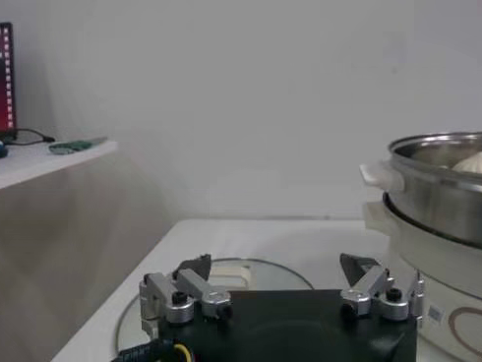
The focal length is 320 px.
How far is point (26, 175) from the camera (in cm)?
44.2
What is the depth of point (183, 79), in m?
0.707
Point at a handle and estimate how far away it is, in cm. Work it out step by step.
Position in the image: (380, 176)
Edge pixels: (362, 177), (402, 177)
Apparent span = 402 − 362 = 40 px
Real span ≈ 4.6 cm
Depth = focal length × real span ÷ apparent span = 320 × 4.6 ÷ 40 = 36.8 cm
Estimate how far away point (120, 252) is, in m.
0.860
